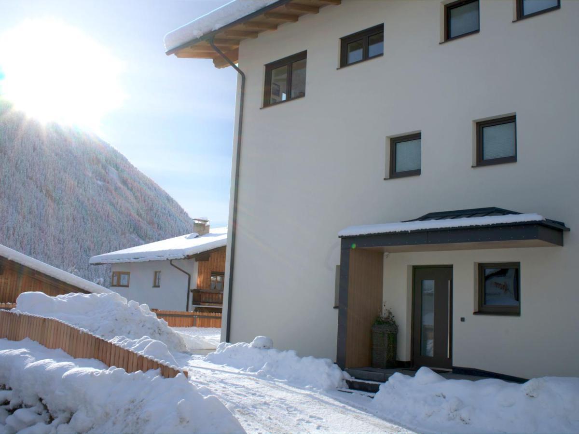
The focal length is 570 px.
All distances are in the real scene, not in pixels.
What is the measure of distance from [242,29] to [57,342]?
8817mm

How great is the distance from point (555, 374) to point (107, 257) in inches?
951

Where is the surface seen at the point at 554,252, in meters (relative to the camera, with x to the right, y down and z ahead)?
(4.05, 0.54, 8.72)

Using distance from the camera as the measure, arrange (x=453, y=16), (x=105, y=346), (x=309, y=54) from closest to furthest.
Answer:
(x=105, y=346) < (x=453, y=16) < (x=309, y=54)

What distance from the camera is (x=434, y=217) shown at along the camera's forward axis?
9867 millimetres

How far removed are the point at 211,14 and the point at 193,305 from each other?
46.4ft

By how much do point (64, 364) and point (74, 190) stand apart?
2494 inches

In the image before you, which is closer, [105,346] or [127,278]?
[105,346]

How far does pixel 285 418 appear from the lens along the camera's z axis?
263 inches

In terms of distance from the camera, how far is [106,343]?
24.0 ft

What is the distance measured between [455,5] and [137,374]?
29.1ft

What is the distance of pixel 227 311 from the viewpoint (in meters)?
13.8

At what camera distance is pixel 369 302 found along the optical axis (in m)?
10.6

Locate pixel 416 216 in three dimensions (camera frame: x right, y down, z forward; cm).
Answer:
(235, 0, 1055)

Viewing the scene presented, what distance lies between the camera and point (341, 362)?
32.4ft

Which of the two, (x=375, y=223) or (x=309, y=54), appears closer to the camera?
(x=375, y=223)

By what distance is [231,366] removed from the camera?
10703 millimetres

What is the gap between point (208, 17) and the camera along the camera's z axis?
1383 cm

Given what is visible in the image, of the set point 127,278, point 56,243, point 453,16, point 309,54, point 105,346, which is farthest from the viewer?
point 56,243

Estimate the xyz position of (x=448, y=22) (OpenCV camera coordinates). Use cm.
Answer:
(307, -374, 1098)

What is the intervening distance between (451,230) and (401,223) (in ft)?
3.63

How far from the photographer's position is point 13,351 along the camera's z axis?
28.1ft

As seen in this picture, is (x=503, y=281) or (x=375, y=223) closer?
(x=503, y=281)
